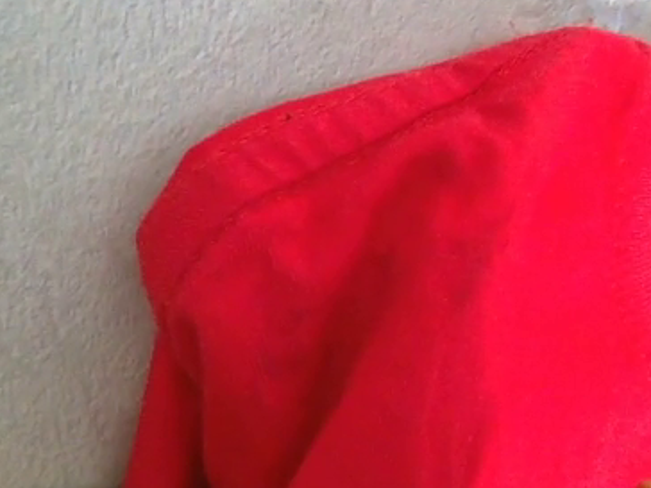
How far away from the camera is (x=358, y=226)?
93 millimetres

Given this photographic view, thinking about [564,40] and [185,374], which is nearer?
[185,374]

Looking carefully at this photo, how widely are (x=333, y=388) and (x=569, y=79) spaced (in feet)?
0.20

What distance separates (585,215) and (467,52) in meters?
0.03

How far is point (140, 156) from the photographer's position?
90mm

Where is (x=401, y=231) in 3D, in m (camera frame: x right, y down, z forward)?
(0.010, -0.002, 0.094)

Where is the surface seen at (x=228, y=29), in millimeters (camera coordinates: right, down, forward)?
(-13, -28, 94)

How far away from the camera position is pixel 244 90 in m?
0.10

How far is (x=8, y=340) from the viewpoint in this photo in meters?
0.09

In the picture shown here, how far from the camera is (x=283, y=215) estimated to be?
90 mm

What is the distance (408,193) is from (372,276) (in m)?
0.01

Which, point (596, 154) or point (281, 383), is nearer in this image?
point (281, 383)

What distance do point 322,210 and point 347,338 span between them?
0.02 metres

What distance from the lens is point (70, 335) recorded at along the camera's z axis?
8.9 cm

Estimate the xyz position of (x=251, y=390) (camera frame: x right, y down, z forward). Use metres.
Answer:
(-0.009, 0.019, 0.088)

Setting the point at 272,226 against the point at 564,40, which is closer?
the point at 272,226

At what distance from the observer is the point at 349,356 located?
9.1 centimetres

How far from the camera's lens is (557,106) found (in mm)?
105

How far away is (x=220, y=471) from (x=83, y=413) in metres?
0.02

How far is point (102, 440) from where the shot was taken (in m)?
0.09

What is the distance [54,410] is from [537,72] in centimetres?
8.3
